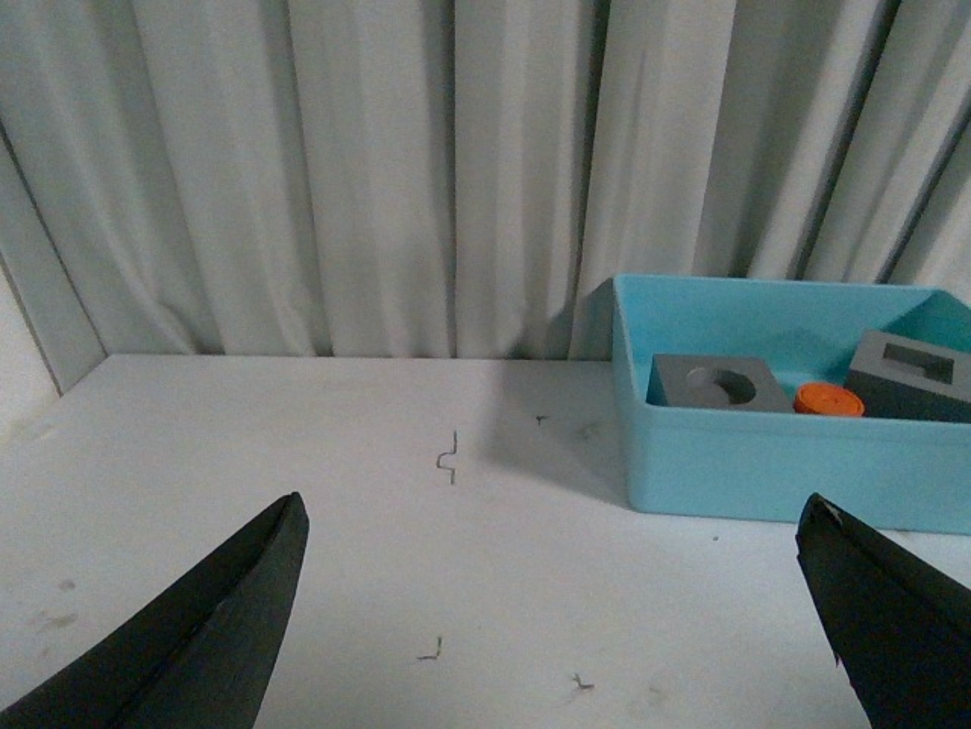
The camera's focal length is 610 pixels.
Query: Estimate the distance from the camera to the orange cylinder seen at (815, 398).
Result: 0.477 m
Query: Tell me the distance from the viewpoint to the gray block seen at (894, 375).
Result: 0.469 m
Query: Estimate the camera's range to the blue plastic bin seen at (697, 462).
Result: 0.423 m
